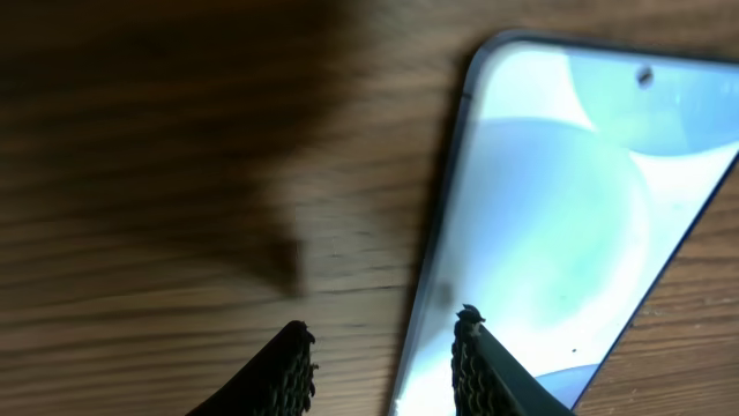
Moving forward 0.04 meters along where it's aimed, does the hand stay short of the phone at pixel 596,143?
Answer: no
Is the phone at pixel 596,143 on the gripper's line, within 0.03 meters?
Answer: no
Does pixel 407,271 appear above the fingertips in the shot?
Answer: yes
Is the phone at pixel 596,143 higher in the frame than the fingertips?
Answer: yes
